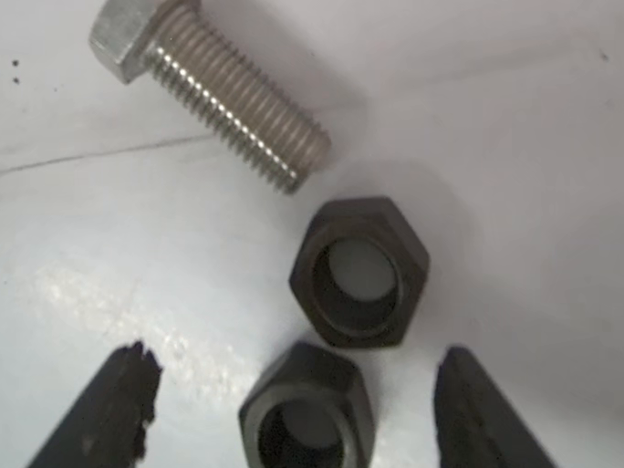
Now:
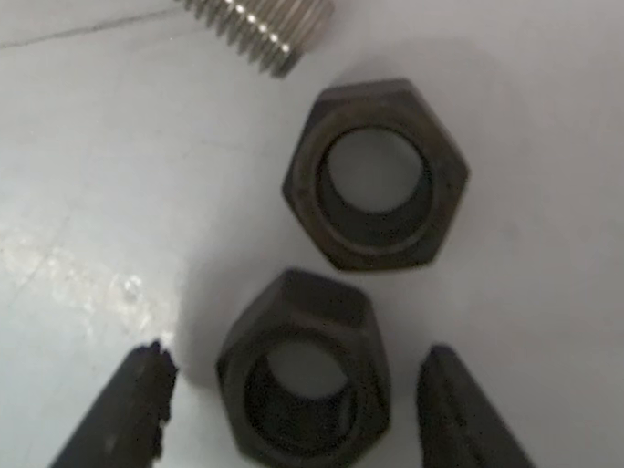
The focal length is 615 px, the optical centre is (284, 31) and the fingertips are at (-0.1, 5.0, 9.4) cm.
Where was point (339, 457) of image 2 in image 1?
out of view
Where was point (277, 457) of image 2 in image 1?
out of view
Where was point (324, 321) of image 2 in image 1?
[320, 386]
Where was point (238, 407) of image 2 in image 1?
[254, 448]
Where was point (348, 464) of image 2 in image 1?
out of view
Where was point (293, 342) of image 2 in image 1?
[298, 401]
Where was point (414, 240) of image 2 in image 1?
[384, 327]
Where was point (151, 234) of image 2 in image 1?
[195, 306]
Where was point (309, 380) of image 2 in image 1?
[310, 432]
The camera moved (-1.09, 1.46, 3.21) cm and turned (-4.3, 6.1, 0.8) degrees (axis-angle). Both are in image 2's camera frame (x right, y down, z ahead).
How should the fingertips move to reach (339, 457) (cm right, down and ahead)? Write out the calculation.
Same point in image 1: out of view, so can't triangulate
Depth by eye ≈ 8.8 cm
Right of the camera ≈ 0.8 cm
Down from the camera ≈ 5.7 cm
Offset = (right, down, depth) - fingertips = (0.8, 5.7, 8.8) - (-0.1, 5.0, 9.4) = (0.9, 0.7, -0.6) cm
Would the fingertips close on that exact spot? yes
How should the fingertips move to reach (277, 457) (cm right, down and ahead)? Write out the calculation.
Same point in image 1: out of view, so can't triangulate
Depth by eye ≈ 8.9 cm
Right of the camera ≈ -0.1 cm
Down from the camera ≈ 5.8 cm
Offset = (right, down, depth) - fingertips = (-0.1, 5.8, 8.9) - (-0.1, 5.0, 9.4) = (0.0, 0.8, -0.5) cm
Would the fingertips close on that exact spot? yes
